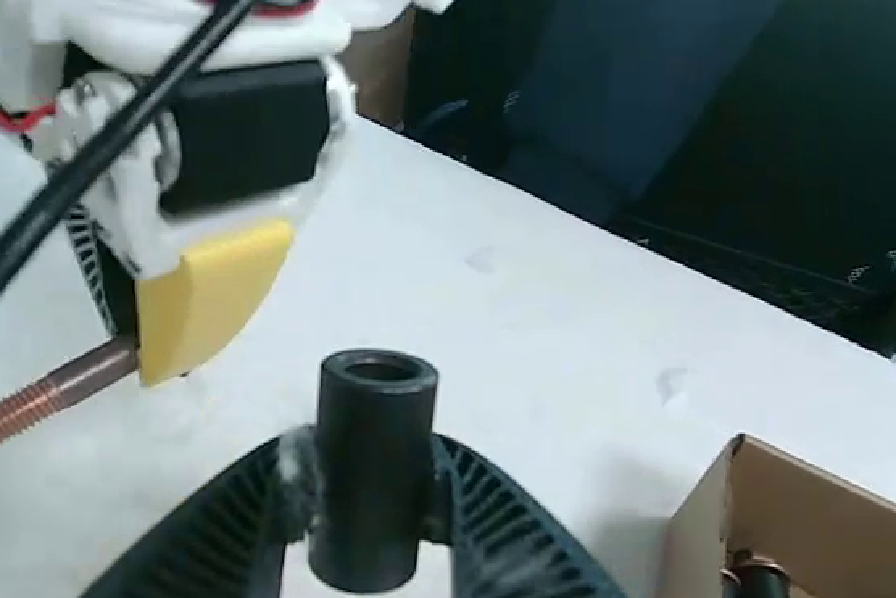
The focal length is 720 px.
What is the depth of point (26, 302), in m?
0.28
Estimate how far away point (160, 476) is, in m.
0.23
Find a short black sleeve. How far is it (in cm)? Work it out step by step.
Position in the image: (376, 468)
Edge pixels: (364, 594), (383, 350)
Size in pixels = sqrt((383 - 364)**2 + (594 - 350)**2) = 245 px
Actual size ~ 4.2 cm
Distance from the camera = focal length * actual size / size in pixels = 720 * 4.2 / 245 = 12.3 cm
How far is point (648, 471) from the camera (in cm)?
29.7
